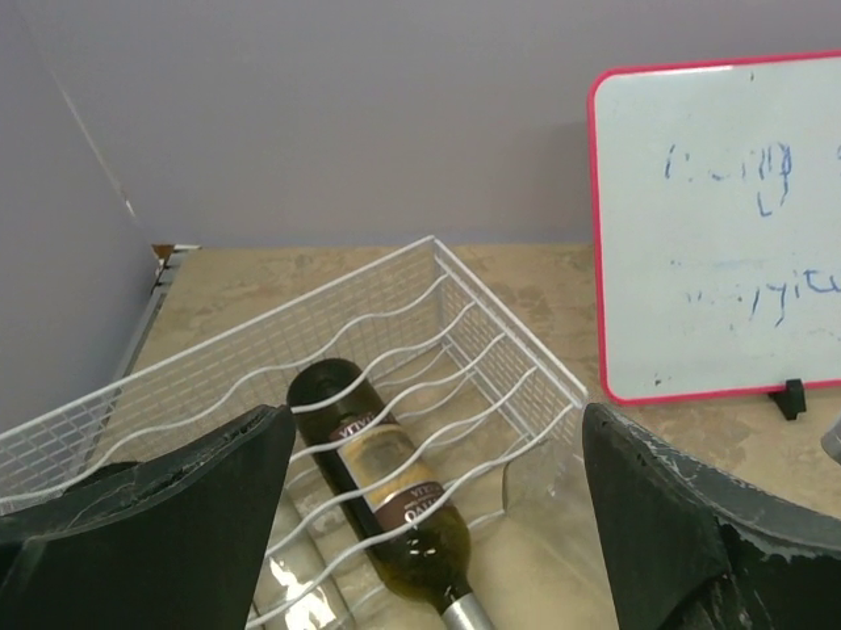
Where along the depth axis is the green bottle at pixel (389, 491), counting from the camera in cm? Round it. Number only. -> 41
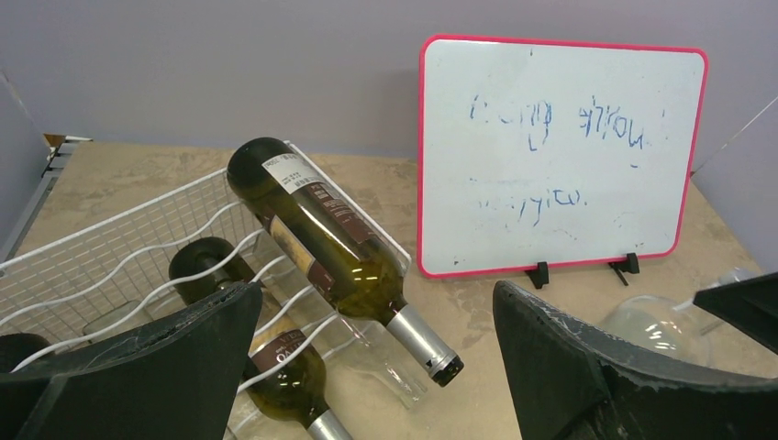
Where along the depth axis is the dark green bottle at pixel (321, 238), counting from the camera in cm? Round it. Number only. -> 34
